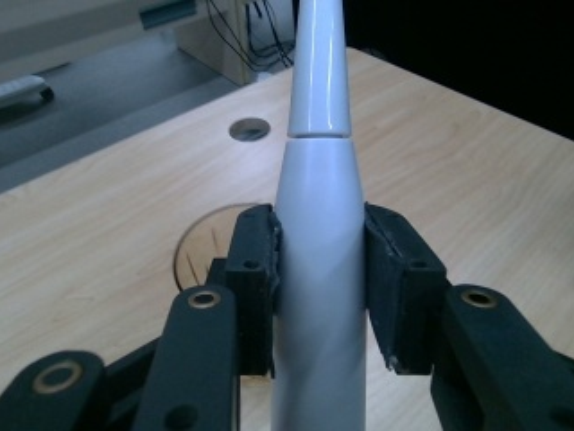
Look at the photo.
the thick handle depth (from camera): 91 millimeters
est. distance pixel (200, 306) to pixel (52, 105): 1981 millimeters
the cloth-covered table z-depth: not in view
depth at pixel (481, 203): 370 millimeters
